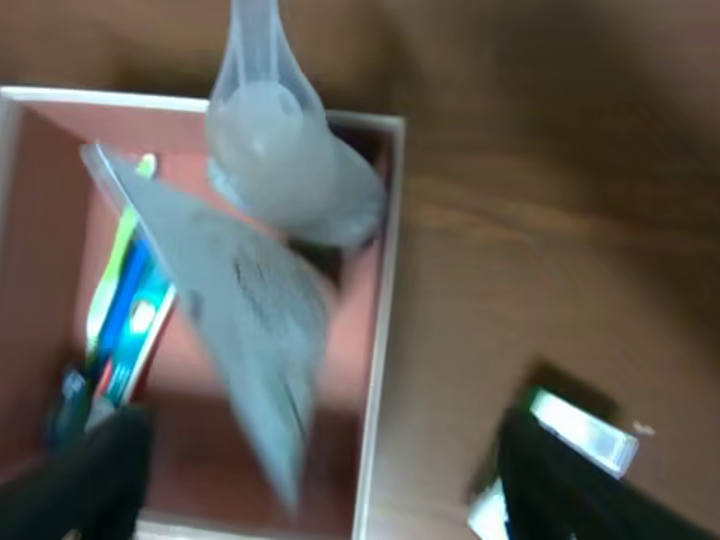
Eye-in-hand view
the spot at column 317, row 140 distance from lens:
14.4 centimetres
the spot at column 558, row 441 distance from lens:
7.9 centimetres
the spot at column 519, row 215 distance from lens:
30.7 centimetres
the spot at column 477, row 335 distance from lens:
30.2 centimetres
the spot at column 426, row 120 distance from lens:
31.1 centimetres
the spot at column 74, row 294 distance from lens:
28.6 centimetres
the spot at column 350, row 476 depth:
28.9 centimetres
